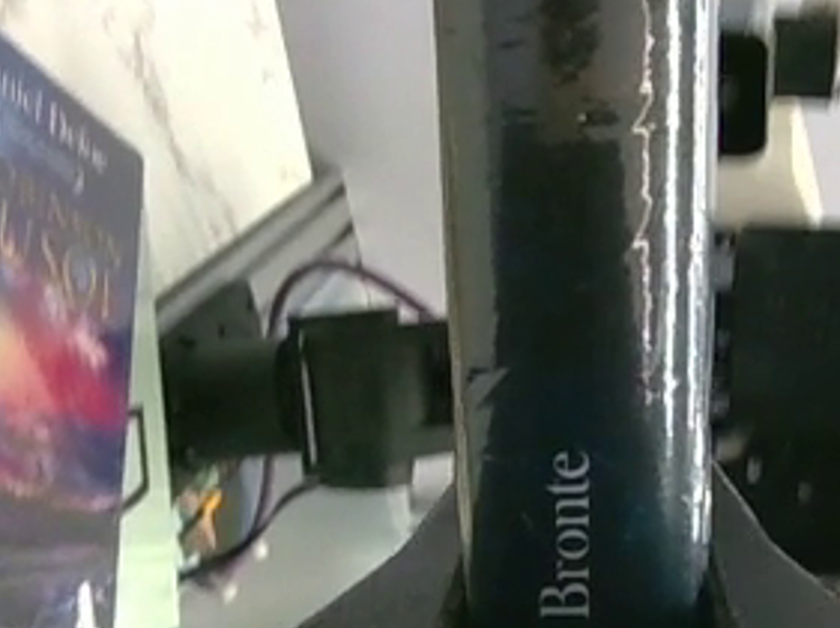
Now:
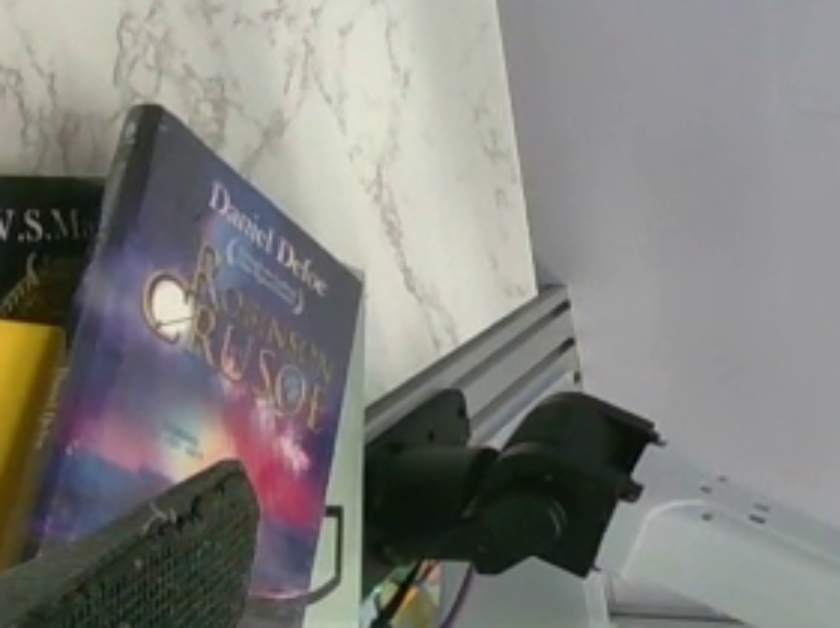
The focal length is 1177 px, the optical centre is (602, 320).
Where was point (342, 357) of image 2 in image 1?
[130, 240]
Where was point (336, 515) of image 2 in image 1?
[137, 418]
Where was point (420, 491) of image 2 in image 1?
[219, 389]
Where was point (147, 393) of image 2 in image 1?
out of view
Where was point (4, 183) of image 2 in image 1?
out of view
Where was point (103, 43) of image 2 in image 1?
out of view
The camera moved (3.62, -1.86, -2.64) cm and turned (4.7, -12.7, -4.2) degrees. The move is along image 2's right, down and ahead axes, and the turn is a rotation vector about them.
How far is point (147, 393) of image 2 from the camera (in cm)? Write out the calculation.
Same point in image 1: out of view, so can't triangulate
Estimated depth ~ 40.4 cm
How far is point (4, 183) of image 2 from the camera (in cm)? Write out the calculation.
Same point in image 1: out of view, so can't triangulate
Estimated depth ~ 40.3 cm
